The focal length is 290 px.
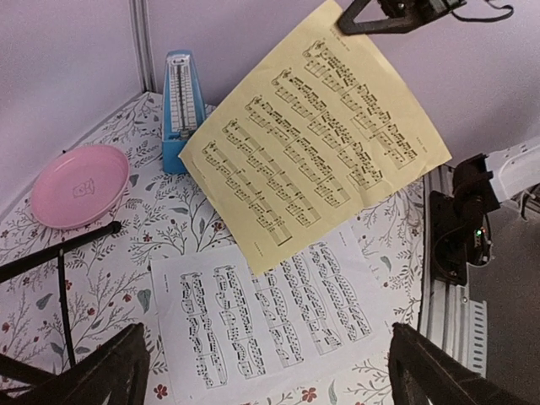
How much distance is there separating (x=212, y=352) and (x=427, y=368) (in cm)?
29.1

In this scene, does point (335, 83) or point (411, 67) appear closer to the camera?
point (335, 83)

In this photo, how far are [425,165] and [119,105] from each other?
0.691 metres

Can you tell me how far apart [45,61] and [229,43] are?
1.289ft

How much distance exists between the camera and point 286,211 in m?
0.322

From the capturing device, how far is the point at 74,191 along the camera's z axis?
43.4 cm

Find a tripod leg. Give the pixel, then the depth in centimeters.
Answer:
[61,253], 23.9 centimeters

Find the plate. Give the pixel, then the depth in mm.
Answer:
(80, 184), 445 mm

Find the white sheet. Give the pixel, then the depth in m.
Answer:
(261, 312), 0.340 m

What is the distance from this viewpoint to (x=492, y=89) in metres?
0.421

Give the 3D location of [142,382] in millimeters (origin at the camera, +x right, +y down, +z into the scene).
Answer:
(-46, 68, 84)

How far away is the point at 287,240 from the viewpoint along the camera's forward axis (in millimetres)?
333

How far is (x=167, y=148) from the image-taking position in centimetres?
45.4

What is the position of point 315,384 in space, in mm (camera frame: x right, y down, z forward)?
(56, 215, 283)

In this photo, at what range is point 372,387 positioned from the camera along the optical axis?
280mm

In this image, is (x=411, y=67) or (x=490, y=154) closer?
(x=490, y=154)

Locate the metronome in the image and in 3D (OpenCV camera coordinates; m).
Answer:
(180,110), at (-0.138, -0.140, 0.426)

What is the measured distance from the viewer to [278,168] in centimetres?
31.0

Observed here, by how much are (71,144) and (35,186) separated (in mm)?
171

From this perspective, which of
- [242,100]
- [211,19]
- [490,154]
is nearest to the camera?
[242,100]

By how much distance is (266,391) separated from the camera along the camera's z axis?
0.274 metres
